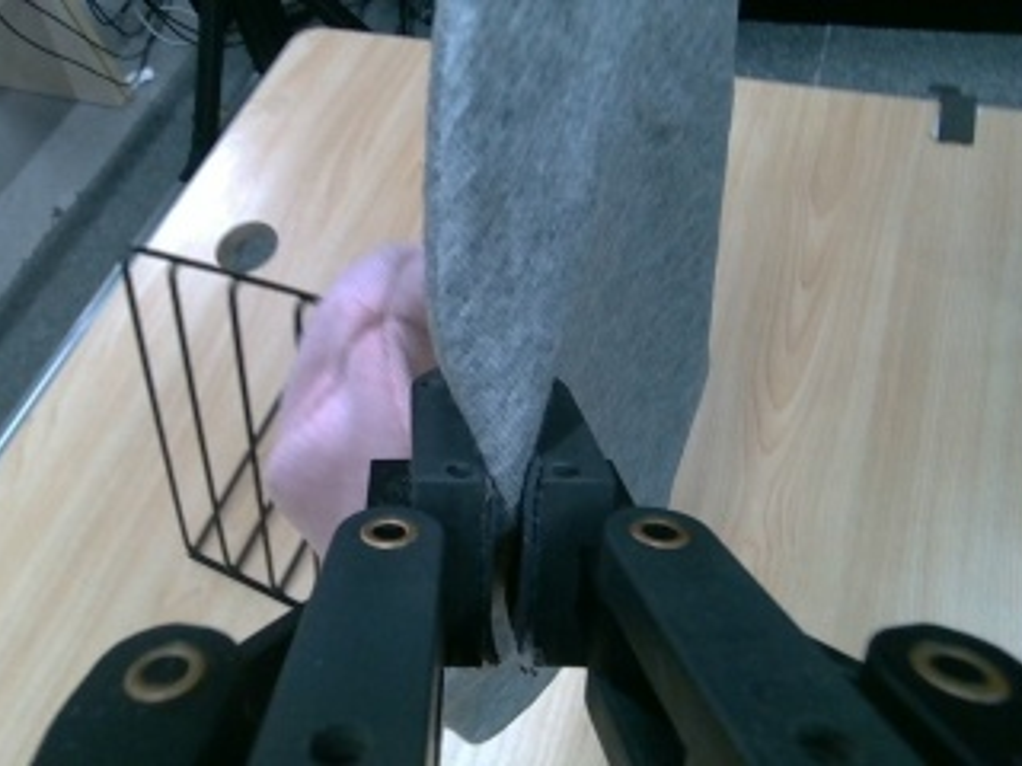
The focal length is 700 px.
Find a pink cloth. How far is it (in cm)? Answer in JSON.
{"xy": [352, 397], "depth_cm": 23.5}
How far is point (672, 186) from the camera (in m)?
0.149
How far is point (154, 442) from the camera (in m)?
0.457
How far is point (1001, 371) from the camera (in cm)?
38.0
